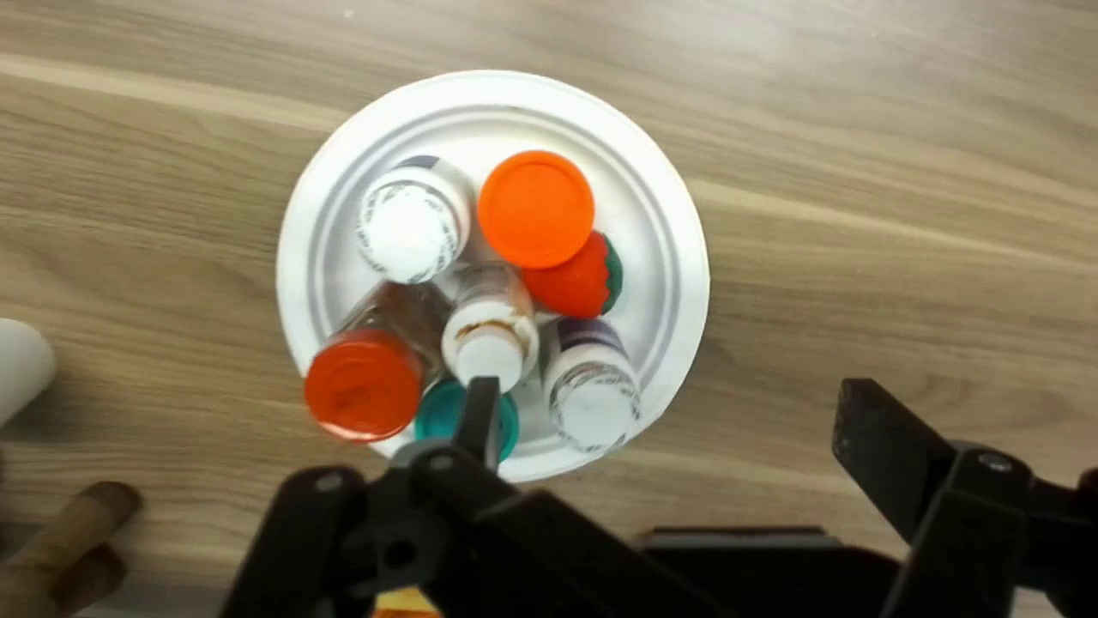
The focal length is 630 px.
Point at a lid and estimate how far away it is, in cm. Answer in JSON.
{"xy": [535, 209], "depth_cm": 27.2}
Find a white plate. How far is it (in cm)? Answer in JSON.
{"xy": [470, 117], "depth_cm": 29.6}
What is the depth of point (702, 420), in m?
0.37
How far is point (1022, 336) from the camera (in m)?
0.36
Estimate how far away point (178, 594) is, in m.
0.40
